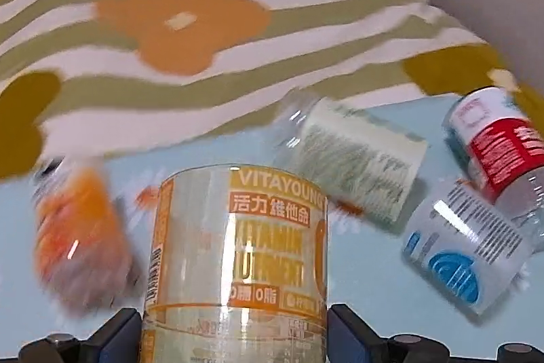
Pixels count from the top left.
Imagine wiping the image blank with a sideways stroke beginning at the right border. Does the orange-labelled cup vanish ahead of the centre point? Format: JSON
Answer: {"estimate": "no"}
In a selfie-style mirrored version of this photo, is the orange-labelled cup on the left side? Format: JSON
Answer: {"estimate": "no"}
